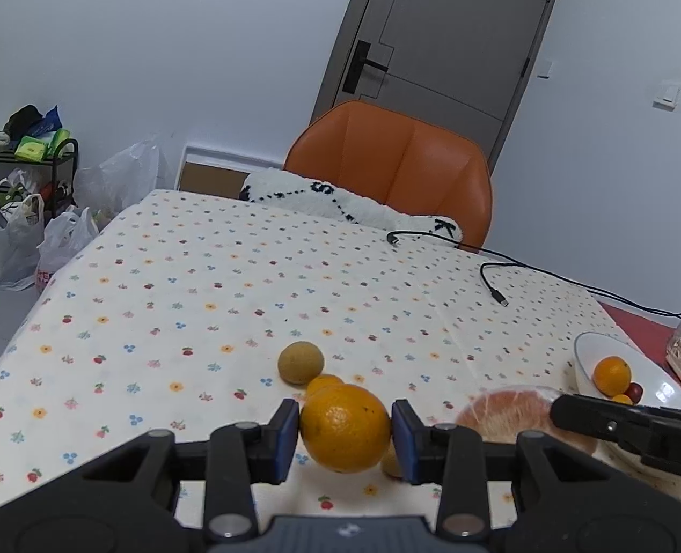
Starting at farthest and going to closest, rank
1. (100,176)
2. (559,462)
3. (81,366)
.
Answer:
(100,176), (81,366), (559,462)

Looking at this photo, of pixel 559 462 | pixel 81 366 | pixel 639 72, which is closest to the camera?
pixel 559 462

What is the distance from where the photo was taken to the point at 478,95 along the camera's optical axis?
163.0 centimetres

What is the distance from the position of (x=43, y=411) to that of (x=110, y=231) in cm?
22.1

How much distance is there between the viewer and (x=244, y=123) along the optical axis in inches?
61.85

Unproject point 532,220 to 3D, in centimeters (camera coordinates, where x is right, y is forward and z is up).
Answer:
(77.5, 149.1, 24.1)

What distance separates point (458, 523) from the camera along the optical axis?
0.186 ft

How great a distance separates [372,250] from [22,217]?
138.3cm

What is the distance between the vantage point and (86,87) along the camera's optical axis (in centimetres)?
133.8

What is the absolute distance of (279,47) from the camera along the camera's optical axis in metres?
1.44

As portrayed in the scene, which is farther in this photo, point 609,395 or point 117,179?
point 117,179

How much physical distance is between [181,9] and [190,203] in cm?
139.2

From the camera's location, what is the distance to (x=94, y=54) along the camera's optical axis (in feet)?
4.20

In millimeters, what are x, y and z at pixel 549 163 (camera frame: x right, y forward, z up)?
(837, 1422, 477)

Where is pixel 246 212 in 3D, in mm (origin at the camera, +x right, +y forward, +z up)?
(-114, 471, 79)

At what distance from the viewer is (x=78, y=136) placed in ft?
4.69

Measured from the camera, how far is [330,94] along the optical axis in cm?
155.7

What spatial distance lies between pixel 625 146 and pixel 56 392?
149.5cm

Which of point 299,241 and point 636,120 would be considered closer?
point 299,241

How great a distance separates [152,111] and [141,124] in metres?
0.07

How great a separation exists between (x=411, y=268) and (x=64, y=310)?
0.36m

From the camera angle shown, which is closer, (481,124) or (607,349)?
(607,349)

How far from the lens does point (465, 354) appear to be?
1.077 feet
